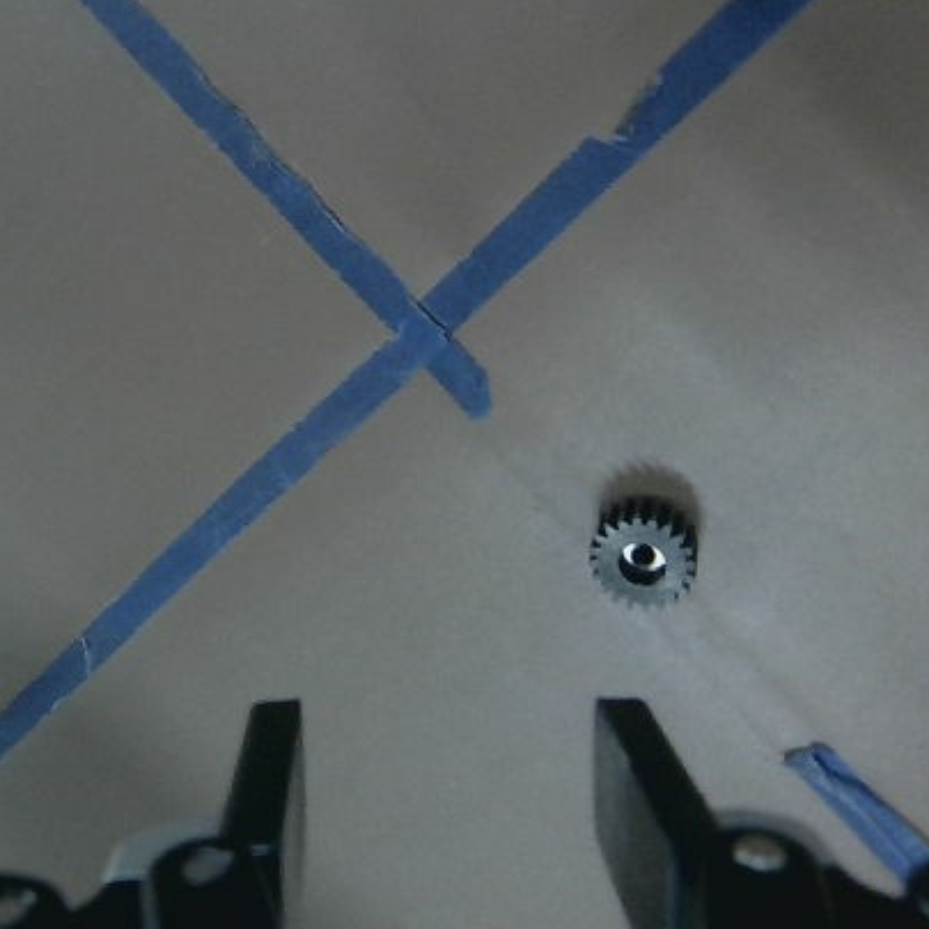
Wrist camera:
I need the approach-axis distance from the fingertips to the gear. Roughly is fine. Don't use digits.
Seven centimetres
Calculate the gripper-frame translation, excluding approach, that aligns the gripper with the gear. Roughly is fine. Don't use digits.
Right: five centimetres / up: two centimetres
